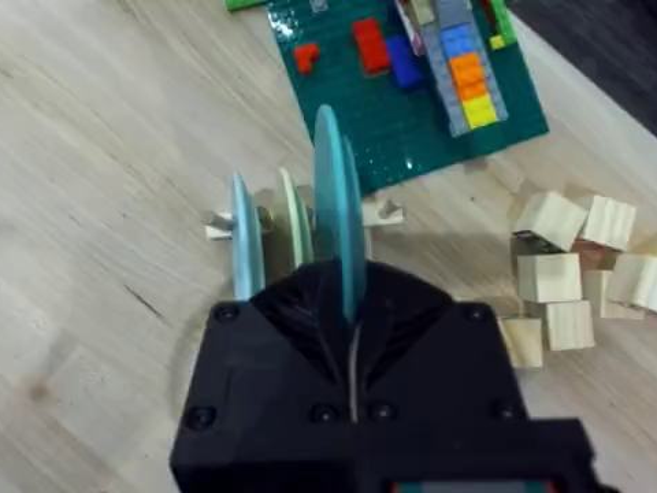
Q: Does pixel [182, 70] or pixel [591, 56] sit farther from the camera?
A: pixel [591, 56]
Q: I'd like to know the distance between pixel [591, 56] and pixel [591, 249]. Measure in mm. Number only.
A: 1236
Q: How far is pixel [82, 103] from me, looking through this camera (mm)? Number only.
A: 333
